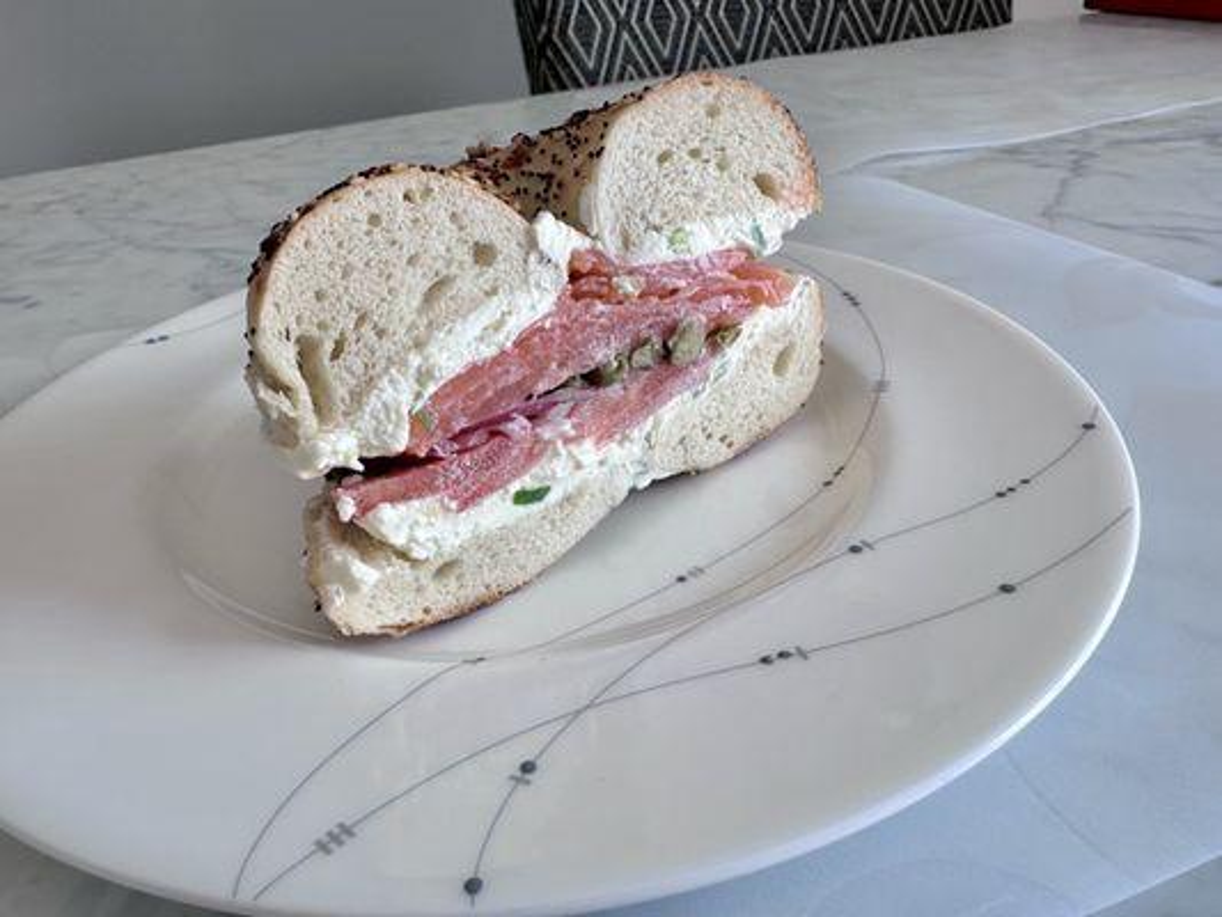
Measured in 3D, the distance from the point at x=801, y=649 to the sandwich half at x=528, y=340 is 0.087 m.
In this image, the depth of the sandwich half at x=528, y=340 is roughly 0.346 m.
Judging by eye, the point at x=537, y=679 is 0.290 m from the camera.
The photo places the point at x=1108, y=723 at a depth of 0.288 m.
The photo places the point at x=159, y=665 at a depth of 0.296 m.
The range from the camera to the point at x=801, y=649 is 0.289 m.
The real-world distance between the point at x=537, y=679 and the point at x=1108, y=723 is approximately 0.086 m.
